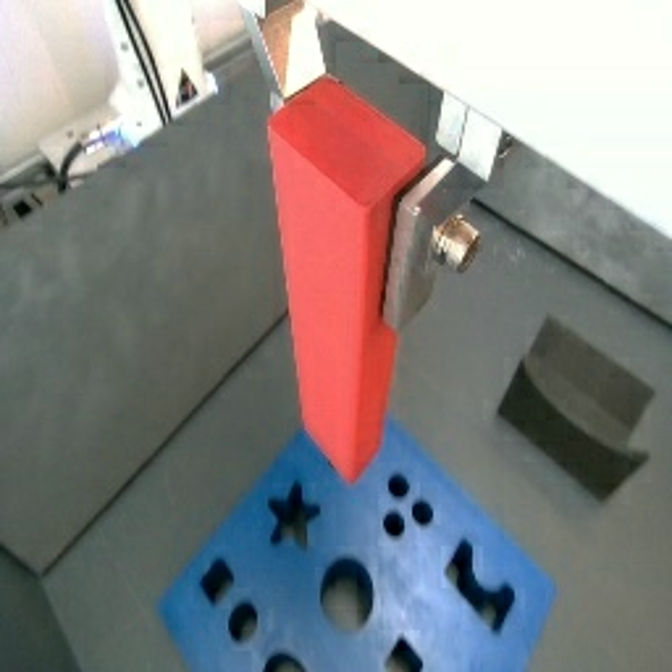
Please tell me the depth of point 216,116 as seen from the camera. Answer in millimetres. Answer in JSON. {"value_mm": 463}
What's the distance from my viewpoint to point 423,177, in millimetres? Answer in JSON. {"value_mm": 123}
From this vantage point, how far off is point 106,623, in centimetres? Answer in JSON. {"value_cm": 36.2}
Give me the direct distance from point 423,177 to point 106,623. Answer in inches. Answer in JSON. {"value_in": 15.7}
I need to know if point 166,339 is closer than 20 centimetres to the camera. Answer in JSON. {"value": false}
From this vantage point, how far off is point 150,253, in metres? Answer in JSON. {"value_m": 0.427}
